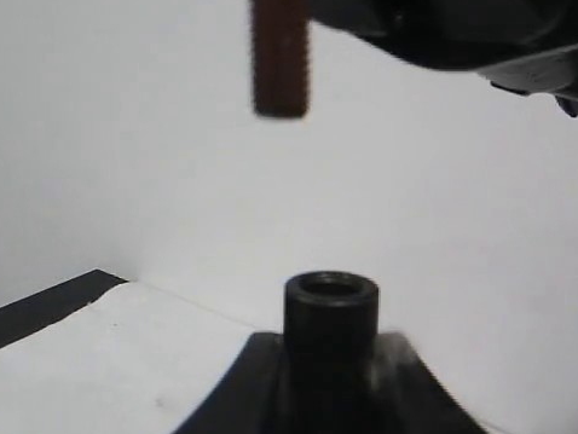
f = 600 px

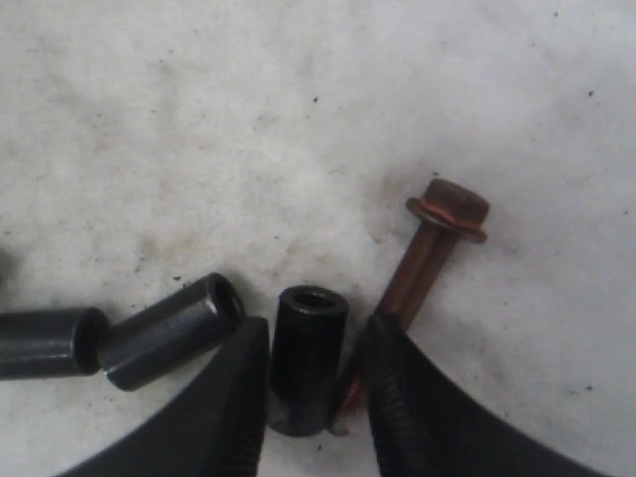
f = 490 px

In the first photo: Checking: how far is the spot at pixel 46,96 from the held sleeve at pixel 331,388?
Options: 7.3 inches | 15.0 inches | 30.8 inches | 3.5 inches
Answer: 30.8 inches
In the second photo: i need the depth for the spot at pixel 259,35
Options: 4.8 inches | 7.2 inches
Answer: 4.8 inches
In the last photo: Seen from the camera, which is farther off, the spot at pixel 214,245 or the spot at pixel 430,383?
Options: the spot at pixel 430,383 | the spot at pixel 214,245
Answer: the spot at pixel 214,245
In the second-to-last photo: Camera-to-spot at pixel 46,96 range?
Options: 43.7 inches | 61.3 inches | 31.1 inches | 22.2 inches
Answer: 31.1 inches
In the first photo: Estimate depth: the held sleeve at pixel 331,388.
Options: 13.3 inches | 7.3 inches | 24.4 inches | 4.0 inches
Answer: 4.0 inches
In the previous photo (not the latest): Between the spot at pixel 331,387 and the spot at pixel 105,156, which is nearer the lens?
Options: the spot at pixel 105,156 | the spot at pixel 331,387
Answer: the spot at pixel 331,387
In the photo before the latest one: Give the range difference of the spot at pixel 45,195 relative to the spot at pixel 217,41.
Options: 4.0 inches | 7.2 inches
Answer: 7.2 inches
